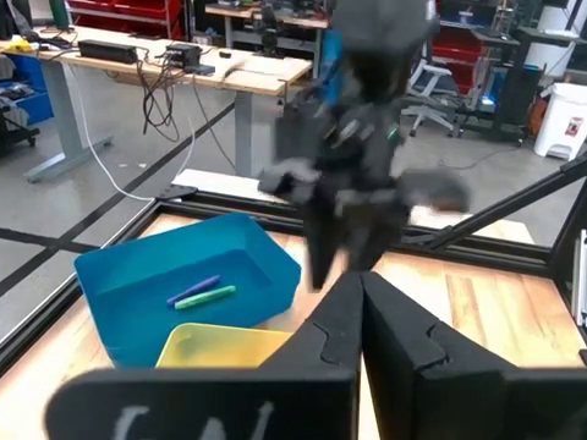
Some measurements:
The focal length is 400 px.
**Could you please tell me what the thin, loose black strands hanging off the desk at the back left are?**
Cables

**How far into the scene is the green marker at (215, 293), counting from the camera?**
57.8 cm

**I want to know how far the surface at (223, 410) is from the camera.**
3.4 cm

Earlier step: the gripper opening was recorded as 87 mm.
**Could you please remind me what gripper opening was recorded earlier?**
The recorded gripper opening was 87 mm.

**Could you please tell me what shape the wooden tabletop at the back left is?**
The tabletop looks like a long, flat rectangle.

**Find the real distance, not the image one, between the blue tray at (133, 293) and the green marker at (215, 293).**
12.0 cm

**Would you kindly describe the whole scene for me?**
This is an indoor workshop or lab with a wooden work surface in front, framed by dark bars. Open containers sit on the surface, and a blurry dark robotic device is above it. Desks with cables and other equipment stand in the background on a grey floor.

